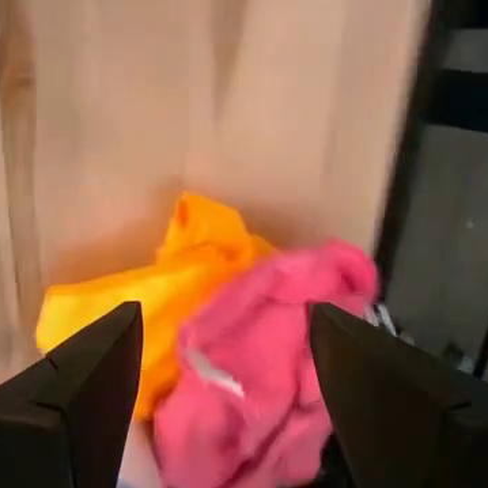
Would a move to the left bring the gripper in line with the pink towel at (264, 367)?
nope
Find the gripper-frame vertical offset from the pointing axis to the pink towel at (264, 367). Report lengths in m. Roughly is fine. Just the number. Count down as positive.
0.07
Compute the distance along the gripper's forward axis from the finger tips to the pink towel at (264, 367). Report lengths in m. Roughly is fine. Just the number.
0.09
